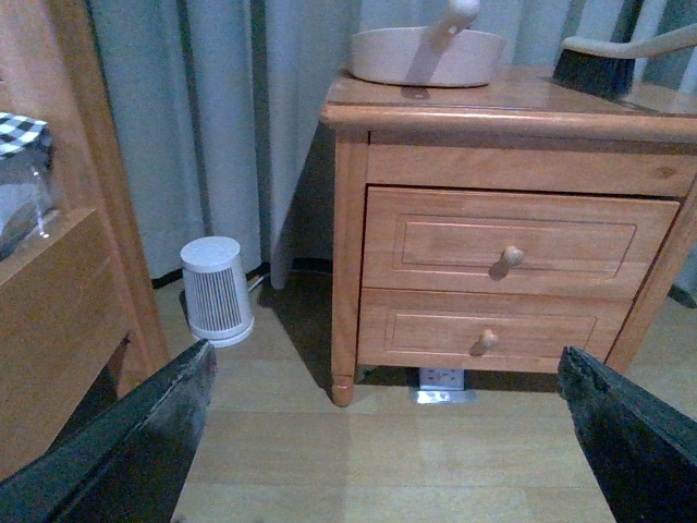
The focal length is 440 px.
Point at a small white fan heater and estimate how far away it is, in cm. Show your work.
Pixel: (216, 288)
Opposite edges: (205, 236), (226, 346)
Size in the image = √((226 - 205)² + (346 - 236)²) = 112 px
Real size ≈ 22.3 cm
Depth = focal length × real size / size in the image = 440 × 22.3 / 112 = 87.6 cm
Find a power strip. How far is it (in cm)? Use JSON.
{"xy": [441, 381], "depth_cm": 76.6}
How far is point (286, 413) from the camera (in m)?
0.72
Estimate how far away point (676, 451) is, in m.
0.07
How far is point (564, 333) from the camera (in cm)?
62.7
